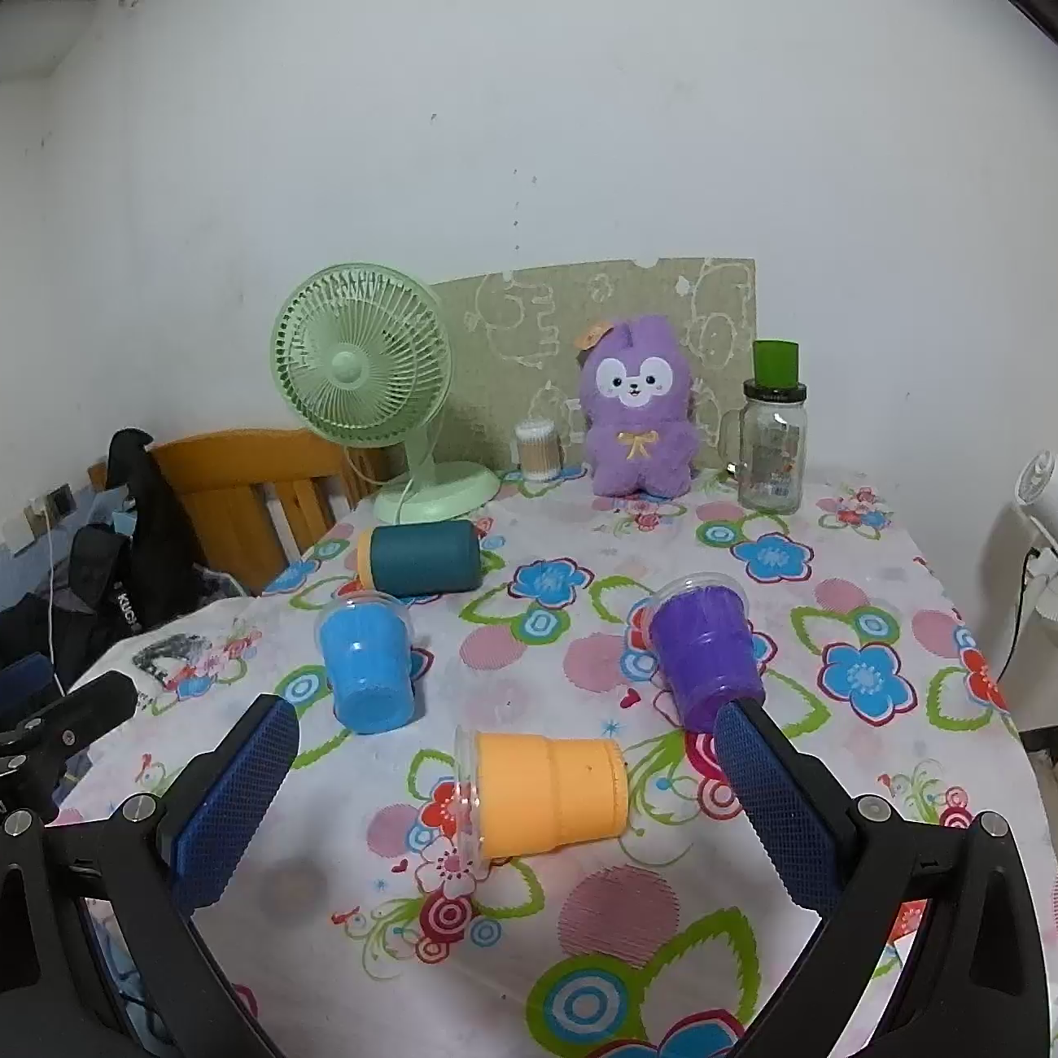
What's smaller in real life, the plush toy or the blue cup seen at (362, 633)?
The blue cup.

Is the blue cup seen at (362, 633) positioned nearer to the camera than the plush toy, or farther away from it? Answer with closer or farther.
Closer.

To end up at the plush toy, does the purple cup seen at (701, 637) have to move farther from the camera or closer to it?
Farther.

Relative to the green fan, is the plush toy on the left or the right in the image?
Right.

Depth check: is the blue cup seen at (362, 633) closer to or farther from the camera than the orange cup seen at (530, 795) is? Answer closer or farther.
Farther.

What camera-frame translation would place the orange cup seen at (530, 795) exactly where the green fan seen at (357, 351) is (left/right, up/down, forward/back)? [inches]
6.5 in to the left, 12.7 in up, 10.6 in forward.

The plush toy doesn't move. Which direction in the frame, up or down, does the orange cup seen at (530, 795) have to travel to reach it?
Up.

